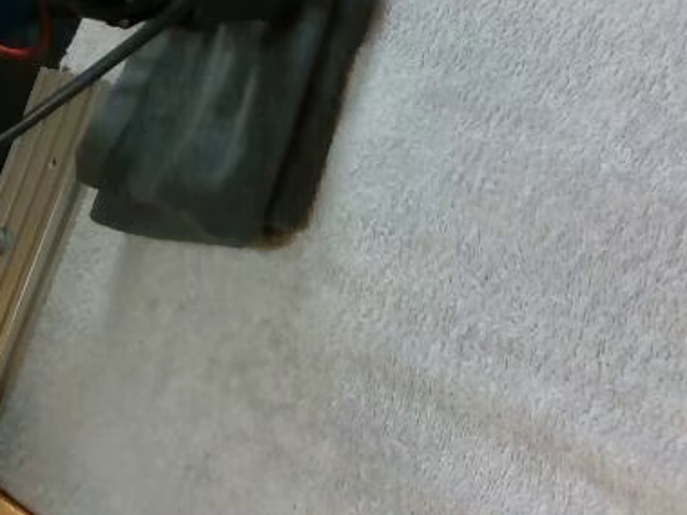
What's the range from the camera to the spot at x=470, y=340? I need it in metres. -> 0.474 m
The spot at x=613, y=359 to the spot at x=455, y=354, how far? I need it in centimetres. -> 7.2 cm
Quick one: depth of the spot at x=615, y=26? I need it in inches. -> 18.4 in
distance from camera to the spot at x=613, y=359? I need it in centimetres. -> 42.9 cm
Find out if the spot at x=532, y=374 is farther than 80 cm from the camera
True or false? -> false
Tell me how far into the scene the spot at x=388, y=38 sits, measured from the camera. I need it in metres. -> 0.551 m
